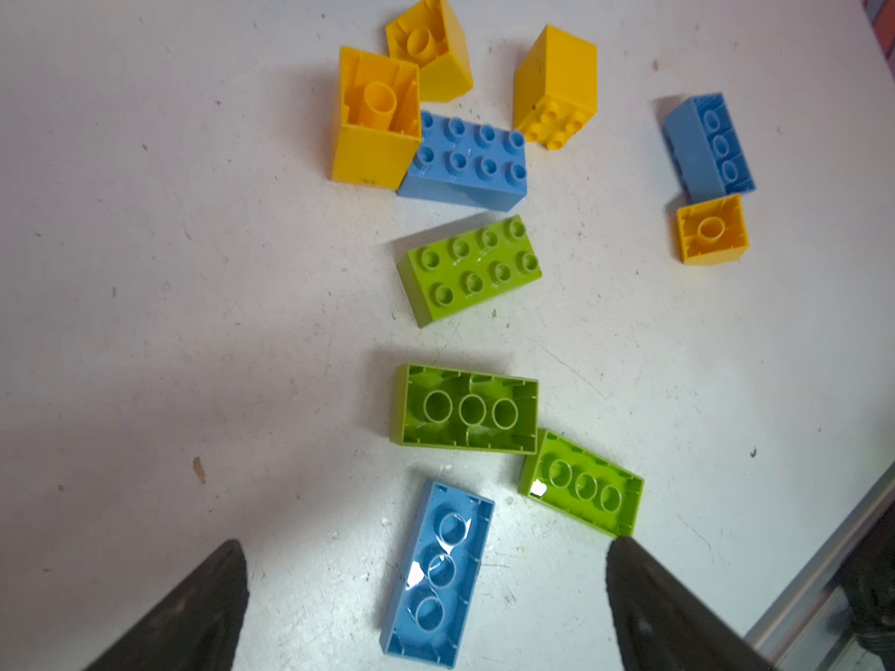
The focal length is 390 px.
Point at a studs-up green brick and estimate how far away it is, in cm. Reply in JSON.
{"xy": [474, 269], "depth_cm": 18.2}
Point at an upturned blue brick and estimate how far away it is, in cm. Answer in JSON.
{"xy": [437, 568], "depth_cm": 17.1}
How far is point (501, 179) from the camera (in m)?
0.194
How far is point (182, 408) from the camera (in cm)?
15.3
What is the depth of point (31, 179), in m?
0.148
